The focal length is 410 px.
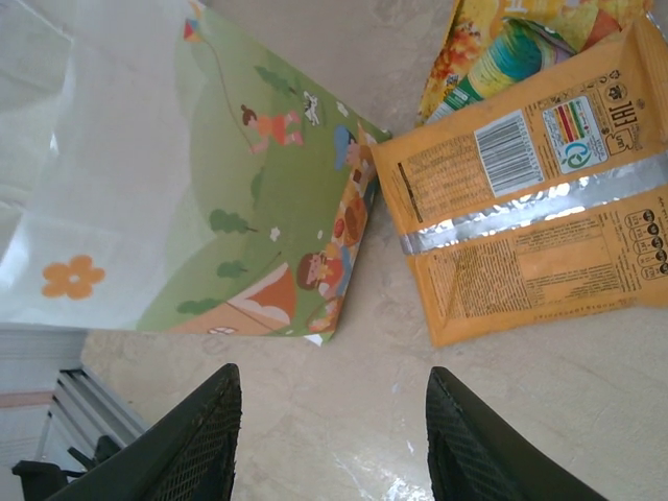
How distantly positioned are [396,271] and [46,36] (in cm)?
27.5

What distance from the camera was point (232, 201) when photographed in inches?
9.34

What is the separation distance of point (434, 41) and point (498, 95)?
156 millimetres

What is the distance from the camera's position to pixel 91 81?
0.171 metres

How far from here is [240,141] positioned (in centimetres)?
23.5

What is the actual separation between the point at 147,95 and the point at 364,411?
11.23 inches

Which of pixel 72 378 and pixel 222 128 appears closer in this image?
pixel 222 128

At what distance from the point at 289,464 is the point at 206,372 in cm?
15.8

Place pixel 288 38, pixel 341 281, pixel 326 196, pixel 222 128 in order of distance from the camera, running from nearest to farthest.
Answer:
pixel 222 128
pixel 326 196
pixel 341 281
pixel 288 38

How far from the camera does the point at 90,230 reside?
0.614 ft

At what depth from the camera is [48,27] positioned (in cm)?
16.2

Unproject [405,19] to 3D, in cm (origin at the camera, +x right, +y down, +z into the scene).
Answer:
(7.2, -22.3, 39.9)

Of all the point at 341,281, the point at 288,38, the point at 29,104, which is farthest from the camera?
the point at 288,38

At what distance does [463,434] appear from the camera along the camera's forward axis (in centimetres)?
7.6

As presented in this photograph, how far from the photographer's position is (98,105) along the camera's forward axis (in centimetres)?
17.4

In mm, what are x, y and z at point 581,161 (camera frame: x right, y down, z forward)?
(138, -48, 225)

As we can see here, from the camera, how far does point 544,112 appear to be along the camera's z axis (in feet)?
0.763

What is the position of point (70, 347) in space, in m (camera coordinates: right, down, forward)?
(-0.478, 0.181, 0.745)

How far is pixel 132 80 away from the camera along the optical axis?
0.185m

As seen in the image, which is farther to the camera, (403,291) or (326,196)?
(403,291)

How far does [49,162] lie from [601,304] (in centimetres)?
29.1

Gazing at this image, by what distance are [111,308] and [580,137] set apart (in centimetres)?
27.0

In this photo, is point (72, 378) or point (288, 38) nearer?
point (288, 38)
